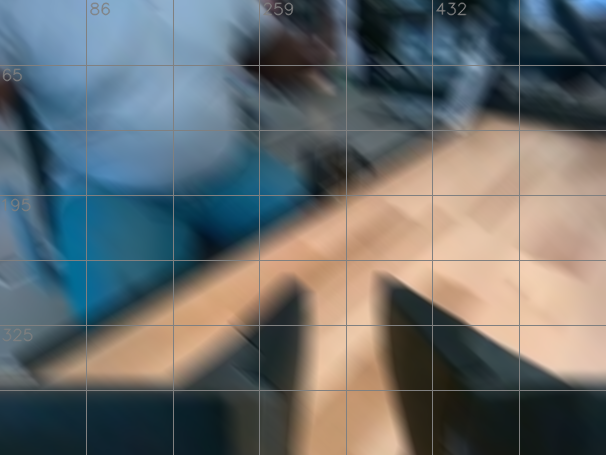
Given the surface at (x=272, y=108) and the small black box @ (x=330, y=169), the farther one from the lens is the surface at (x=272, y=108).
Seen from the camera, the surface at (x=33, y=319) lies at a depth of 1391 millimetres.
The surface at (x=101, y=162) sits 702 millimetres from the camera.
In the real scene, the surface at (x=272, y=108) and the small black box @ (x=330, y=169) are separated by 684 millimetres, point to point.
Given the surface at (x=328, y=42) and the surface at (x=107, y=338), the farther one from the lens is the surface at (x=328, y=42).
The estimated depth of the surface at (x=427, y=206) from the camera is 432 millimetres.
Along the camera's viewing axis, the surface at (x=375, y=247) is 371 millimetres out.
